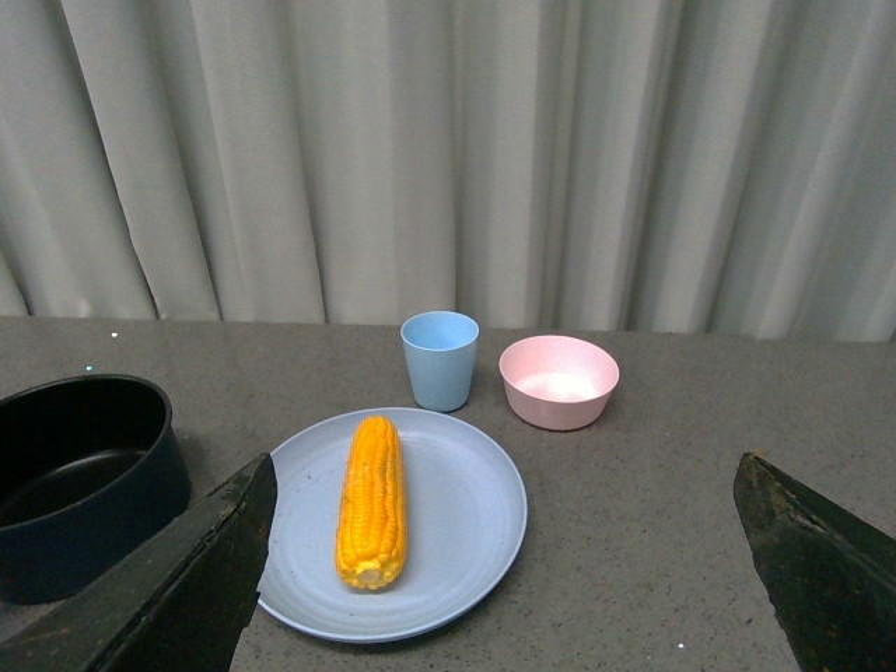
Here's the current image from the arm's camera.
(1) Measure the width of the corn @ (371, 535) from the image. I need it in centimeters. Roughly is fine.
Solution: About 5cm across.
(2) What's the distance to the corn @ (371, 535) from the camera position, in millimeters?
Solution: It's 376mm away.
